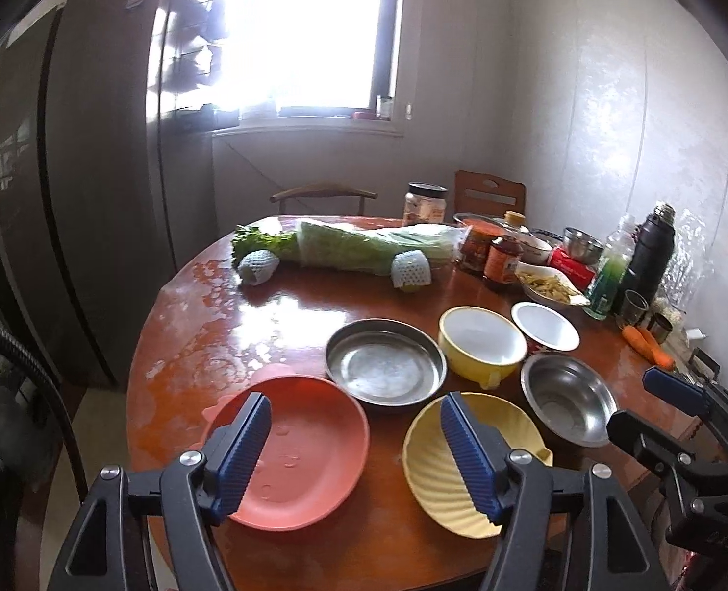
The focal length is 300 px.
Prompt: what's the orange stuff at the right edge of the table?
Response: carrots

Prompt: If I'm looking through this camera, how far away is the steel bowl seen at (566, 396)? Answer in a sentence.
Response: Its depth is about 311 mm.

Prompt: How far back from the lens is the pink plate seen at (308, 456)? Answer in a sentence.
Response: Its depth is about 229 mm.

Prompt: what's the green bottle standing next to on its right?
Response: It's standing next to a tall black thermos-like flask.

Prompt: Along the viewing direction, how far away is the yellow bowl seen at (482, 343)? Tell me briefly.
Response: Maybe 378 mm.

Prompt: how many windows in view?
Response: one

